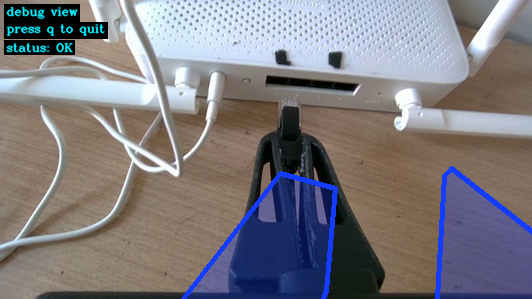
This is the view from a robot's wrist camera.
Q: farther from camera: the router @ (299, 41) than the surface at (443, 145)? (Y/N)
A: N.
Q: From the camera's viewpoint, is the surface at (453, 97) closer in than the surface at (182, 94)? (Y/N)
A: N.
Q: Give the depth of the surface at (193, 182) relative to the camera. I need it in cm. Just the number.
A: 14.6
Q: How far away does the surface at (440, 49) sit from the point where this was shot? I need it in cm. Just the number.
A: 14.9
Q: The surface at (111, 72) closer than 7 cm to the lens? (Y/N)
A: N.
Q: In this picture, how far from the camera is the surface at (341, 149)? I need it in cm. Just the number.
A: 16.1
